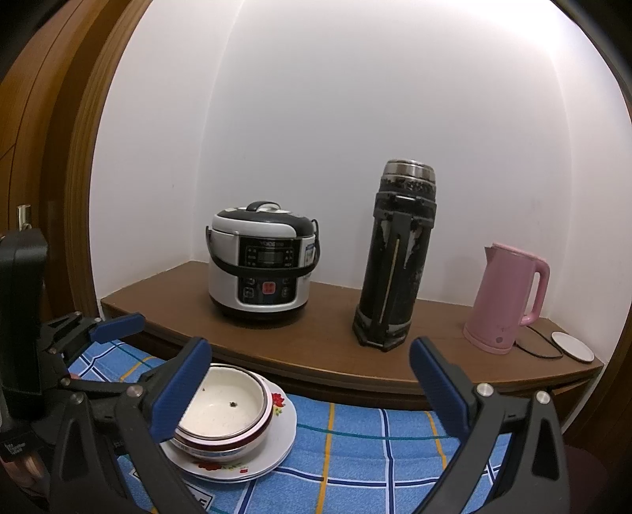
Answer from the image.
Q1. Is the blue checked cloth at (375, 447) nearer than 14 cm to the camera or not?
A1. no

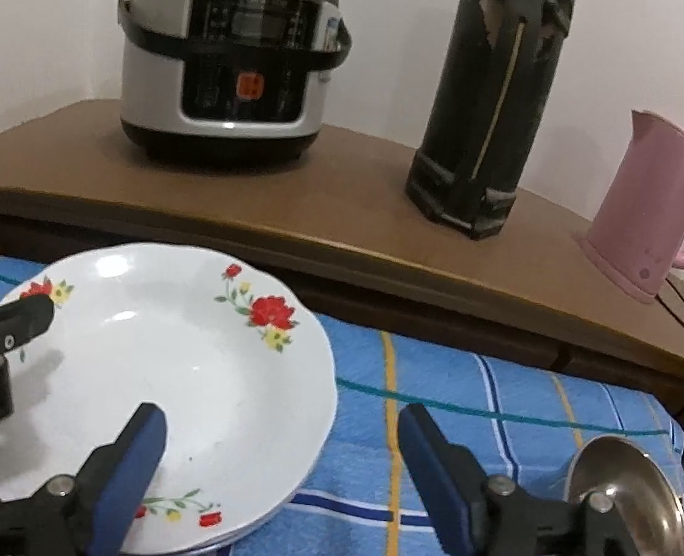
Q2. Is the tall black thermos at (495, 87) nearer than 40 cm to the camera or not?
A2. yes

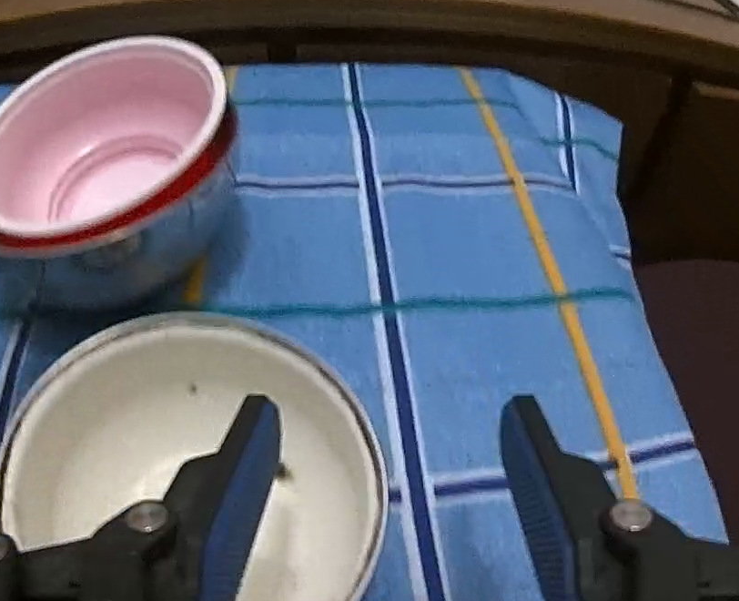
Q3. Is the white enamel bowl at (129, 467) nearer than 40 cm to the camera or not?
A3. yes

